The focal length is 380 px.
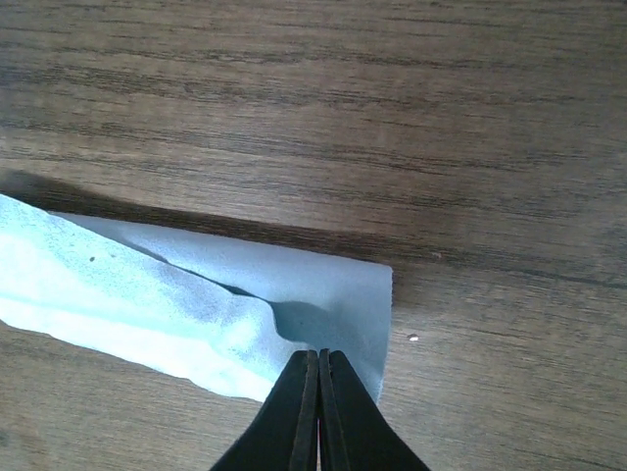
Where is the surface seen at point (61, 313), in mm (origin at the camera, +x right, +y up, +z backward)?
(-84, -26, -128)

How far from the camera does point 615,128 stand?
88 mm

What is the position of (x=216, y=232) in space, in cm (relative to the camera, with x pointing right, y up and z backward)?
(-2.9, 0.1, -11.5)

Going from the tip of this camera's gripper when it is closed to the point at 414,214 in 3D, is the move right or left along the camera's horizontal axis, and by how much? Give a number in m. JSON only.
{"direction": "right", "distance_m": 0.026}

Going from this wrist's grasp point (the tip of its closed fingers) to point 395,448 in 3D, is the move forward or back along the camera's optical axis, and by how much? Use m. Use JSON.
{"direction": "back", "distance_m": 0.041}

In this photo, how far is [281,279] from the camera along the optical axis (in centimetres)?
10.6

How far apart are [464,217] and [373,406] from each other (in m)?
0.058

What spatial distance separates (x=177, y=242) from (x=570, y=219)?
0.347ft

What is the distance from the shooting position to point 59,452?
0.164 m

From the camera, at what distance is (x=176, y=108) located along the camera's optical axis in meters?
0.104

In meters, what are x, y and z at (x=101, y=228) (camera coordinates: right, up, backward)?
(-0.062, 0.002, -0.113)

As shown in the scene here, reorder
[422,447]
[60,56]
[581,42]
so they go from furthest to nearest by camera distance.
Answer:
[422,447] → [60,56] → [581,42]

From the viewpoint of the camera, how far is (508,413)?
119 mm

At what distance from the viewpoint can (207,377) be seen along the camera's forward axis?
128mm

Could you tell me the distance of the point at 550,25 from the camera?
8.4cm

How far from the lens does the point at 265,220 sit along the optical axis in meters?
0.111

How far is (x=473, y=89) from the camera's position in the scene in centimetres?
9.1

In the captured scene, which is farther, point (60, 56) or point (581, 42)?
point (60, 56)

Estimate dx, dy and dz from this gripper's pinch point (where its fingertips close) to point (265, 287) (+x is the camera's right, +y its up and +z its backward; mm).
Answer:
(-14, 20, -12)

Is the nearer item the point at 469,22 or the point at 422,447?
the point at 469,22

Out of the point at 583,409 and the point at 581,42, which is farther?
the point at 583,409

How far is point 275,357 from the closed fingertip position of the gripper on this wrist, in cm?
1.9

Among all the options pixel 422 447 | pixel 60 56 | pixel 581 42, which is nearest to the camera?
pixel 581 42

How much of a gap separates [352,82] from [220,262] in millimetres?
59

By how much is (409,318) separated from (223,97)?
0.082 metres

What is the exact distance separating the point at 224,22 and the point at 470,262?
0.295ft

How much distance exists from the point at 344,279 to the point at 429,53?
0.196ft
